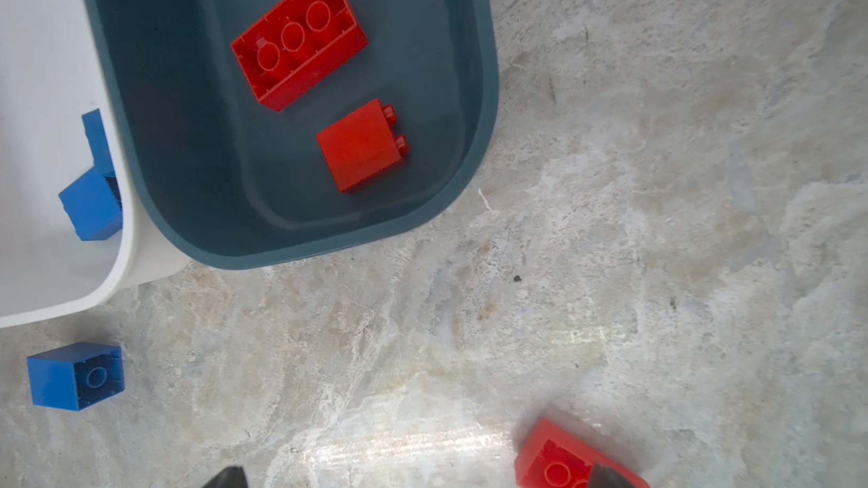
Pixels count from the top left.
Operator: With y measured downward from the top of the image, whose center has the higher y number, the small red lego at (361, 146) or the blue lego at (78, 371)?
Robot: the blue lego
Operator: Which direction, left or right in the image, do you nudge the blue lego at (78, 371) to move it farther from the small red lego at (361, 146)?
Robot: left
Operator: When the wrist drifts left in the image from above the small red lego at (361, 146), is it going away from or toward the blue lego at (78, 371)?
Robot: toward
